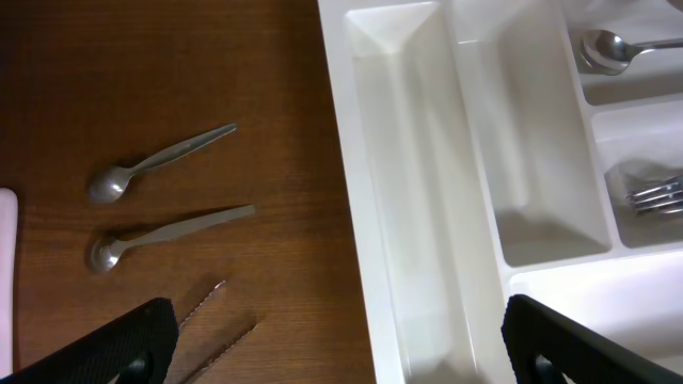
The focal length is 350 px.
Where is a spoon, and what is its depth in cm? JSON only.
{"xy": [108, 185], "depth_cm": 26.9}
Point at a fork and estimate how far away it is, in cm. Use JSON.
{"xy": [657, 197], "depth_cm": 27.5}
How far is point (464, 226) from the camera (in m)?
0.26
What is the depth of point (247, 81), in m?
0.29
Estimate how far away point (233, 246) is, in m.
0.27
